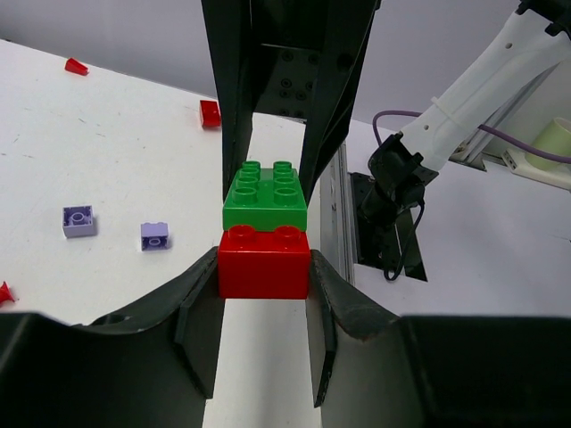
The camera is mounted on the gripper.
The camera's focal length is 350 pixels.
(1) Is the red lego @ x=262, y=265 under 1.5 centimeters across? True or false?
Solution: false
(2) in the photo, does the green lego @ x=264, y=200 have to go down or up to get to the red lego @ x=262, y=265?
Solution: down
